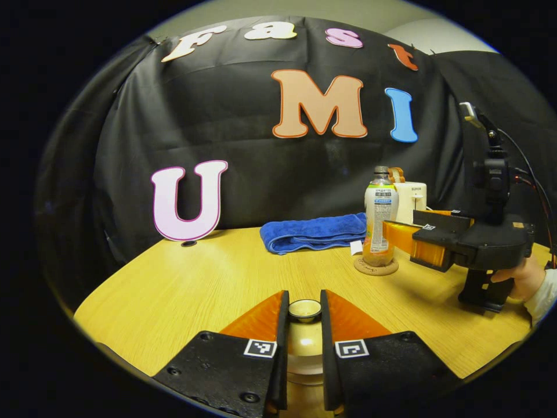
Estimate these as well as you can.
| the wooden table at (x=196, y=285) z-depth (mm) | 288 |
| sensor-to-spot at pixel (x=255, y=222) distance (mm) | 660 |
| distance camera to the coaster at (x=376, y=266) (mm) | 286 |
